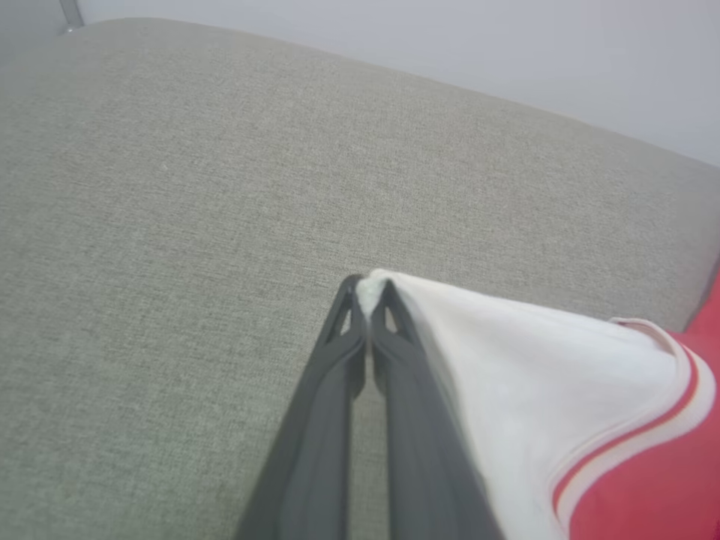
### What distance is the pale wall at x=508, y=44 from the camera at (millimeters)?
488

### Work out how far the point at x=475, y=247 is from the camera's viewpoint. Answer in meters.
0.221

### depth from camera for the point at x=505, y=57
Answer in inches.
19.8

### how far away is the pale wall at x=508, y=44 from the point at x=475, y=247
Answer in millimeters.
428

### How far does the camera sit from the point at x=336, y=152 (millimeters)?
258

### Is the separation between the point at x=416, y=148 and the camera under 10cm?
no

